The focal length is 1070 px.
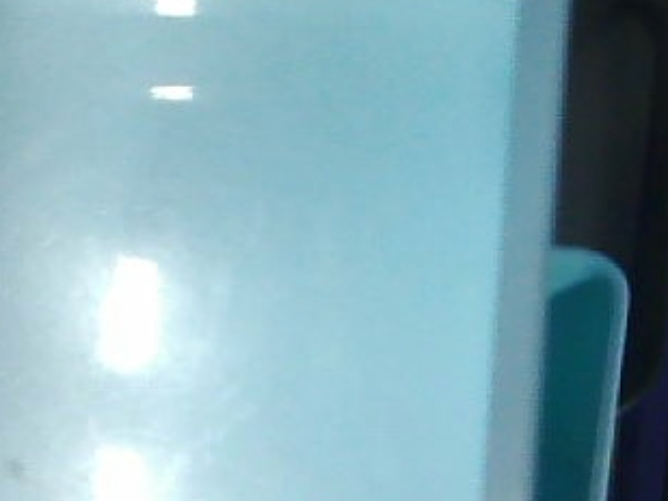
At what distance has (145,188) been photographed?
0.711 ft

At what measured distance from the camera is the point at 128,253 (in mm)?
213

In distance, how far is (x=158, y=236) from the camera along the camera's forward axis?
0.213 m

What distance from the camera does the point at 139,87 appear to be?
22.4 centimetres

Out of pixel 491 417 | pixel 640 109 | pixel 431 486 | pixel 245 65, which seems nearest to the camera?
pixel 491 417

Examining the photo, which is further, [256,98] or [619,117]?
[619,117]

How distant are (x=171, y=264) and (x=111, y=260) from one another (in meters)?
0.012

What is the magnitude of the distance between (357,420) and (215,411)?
2.7cm

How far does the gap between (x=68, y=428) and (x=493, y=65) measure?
0.350 ft

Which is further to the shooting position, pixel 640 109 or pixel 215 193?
pixel 640 109

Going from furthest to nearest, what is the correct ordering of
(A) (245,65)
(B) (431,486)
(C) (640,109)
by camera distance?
(C) (640,109) > (A) (245,65) > (B) (431,486)

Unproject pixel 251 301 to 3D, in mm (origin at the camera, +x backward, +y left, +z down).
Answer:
(-207, 15, 10)

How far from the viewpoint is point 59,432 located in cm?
20.6

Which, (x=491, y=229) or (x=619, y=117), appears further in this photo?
(x=619, y=117)

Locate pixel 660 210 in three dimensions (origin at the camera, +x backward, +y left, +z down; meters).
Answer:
(-0.405, -0.126, -0.016)

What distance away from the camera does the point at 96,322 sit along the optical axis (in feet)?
0.690

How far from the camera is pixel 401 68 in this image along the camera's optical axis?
0.709ft

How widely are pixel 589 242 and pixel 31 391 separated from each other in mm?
250

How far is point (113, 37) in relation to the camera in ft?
0.749

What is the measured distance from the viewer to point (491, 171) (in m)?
0.206

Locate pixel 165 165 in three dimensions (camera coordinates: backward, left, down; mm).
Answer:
(-217, 32, -16)

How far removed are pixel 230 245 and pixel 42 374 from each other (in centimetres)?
4.2

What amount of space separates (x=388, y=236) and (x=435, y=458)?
0.143ft
